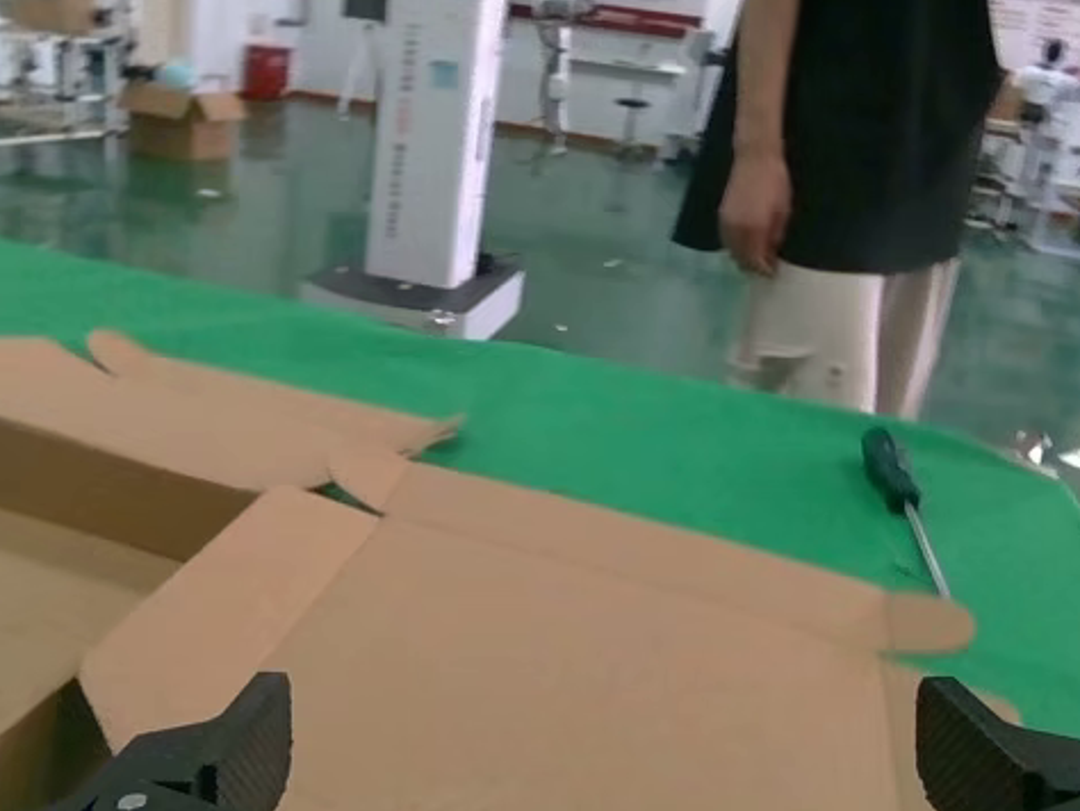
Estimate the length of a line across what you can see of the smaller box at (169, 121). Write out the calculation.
Physical span ≈ 58.8 cm
Opposite edges: (130, 117), (234, 130)
Span in the image = √((234 − 130)² + (130 − 117)²) = 105 px
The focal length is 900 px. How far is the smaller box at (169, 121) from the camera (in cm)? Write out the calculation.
Distance from the camera = focal length × physical span / span in the image = 900 × 58.8 / 105 = 504.0 cm
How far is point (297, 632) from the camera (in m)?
0.34
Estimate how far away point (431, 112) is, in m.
2.49
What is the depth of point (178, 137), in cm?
521.7
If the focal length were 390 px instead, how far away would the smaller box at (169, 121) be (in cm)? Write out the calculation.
Distance from the camera = focal length × physical span / span in the image = 390 × 58.8 / 105 = 218.4 cm
